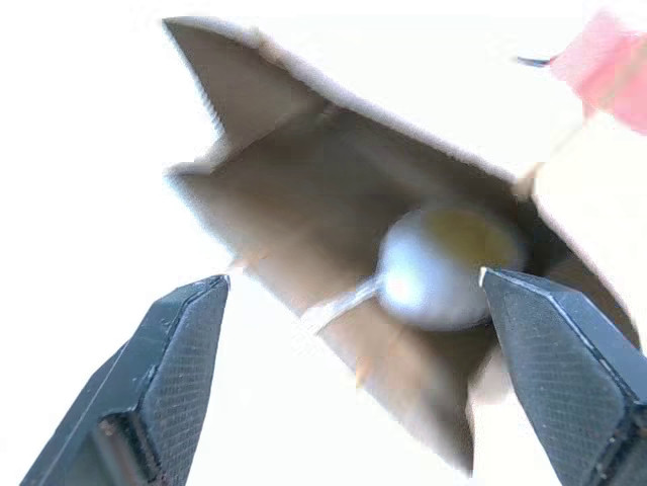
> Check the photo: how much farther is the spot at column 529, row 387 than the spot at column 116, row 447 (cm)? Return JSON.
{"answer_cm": 2.4}
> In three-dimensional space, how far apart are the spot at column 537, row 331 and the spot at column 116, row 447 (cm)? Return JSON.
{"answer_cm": 7.6}
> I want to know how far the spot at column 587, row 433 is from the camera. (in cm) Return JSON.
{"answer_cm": 6.4}
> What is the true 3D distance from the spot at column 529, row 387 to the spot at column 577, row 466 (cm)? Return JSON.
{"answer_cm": 1.6}
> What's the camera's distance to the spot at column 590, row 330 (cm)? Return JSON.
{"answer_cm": 6.7}
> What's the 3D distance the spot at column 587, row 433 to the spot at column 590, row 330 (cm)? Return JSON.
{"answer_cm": 1.6}
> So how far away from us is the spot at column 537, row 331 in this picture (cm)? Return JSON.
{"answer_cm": 7.7}
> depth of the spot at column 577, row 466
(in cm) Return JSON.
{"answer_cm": 6.8}
